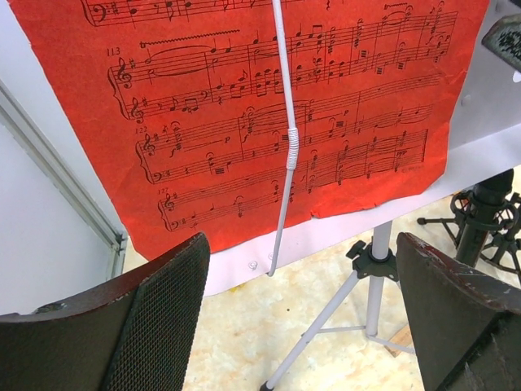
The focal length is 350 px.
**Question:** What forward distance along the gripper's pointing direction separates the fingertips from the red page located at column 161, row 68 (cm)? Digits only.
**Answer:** 4.8

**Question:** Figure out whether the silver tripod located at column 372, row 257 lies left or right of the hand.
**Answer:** right

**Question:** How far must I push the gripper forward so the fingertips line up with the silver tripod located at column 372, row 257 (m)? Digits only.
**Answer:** 0.138

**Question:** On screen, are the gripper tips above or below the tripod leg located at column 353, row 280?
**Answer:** above

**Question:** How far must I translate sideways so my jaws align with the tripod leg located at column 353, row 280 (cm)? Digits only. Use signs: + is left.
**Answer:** -6.4

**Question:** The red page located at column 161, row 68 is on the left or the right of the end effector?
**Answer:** left

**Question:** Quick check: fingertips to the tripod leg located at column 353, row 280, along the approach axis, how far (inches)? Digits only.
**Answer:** 4.9

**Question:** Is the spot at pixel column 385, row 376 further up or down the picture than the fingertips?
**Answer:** down

